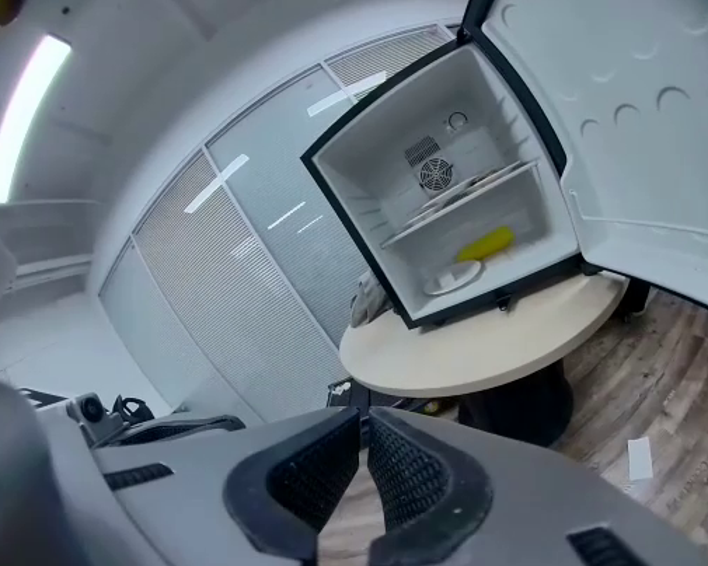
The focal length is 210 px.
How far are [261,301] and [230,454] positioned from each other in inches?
65.04

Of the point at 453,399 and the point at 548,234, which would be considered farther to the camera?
the point at 453,399

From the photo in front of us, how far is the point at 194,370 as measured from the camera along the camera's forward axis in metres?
1.75

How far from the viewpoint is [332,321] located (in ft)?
5.04

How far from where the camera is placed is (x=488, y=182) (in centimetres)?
34.6

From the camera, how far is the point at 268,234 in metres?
1.48

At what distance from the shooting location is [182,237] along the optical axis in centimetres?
154.3

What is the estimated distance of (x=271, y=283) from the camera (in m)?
1.53

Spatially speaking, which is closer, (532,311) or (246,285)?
(532,311)

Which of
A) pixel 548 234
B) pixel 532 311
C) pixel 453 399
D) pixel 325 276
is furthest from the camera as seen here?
pixel 325 276

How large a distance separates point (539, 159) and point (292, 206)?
4.675 feet

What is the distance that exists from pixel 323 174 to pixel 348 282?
1079 mm

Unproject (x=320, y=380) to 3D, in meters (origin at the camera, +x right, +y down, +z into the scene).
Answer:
(-0.284, 0.797, 1.620)

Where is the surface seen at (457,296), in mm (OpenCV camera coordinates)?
(220, 25, 419)

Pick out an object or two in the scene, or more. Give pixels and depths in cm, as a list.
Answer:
- plate (453, 279): 46.9 cm

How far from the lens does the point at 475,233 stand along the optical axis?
1.695 feet

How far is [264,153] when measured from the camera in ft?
4.63

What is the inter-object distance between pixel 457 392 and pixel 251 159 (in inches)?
72.62
